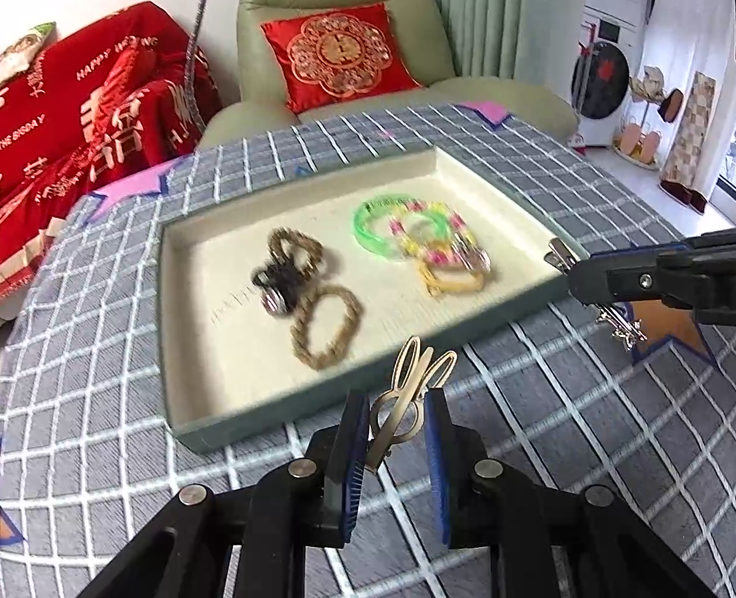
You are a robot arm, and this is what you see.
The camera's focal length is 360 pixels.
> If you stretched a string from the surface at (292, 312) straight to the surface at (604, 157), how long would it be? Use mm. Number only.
2308
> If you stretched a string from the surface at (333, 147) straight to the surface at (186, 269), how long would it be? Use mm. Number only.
255
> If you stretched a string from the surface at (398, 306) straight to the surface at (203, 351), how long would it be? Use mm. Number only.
138
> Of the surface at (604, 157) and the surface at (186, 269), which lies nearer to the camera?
surface at (186, 269)
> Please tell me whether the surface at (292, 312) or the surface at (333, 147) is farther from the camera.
surface at (333, 147)
